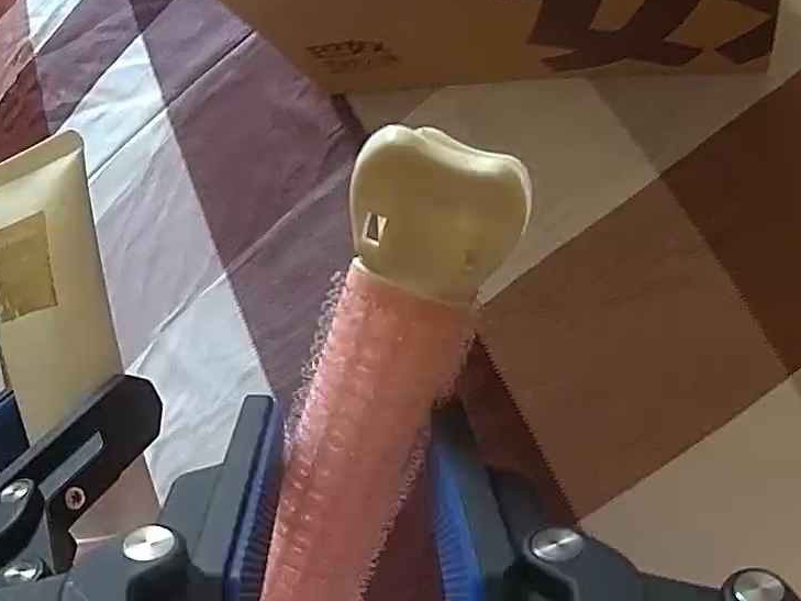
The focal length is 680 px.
Query: To make the tube as far from the camera as the cream clip, which way would the tube need to move, toward the camera or away from the camera?
Result: toward the camera
Query: To keep the tube from colliding with the pink hair roller, which sideways direction in the image should it not be moved, right or left?
Result: right
Query: Starting at the tube in the picture, which direction, right or left, leads horizontally to the cream clip?
Result: right
Query: To focus on the cream clip instead of the tube, should a photographer set the lens nearer or farther?
Result: nearer
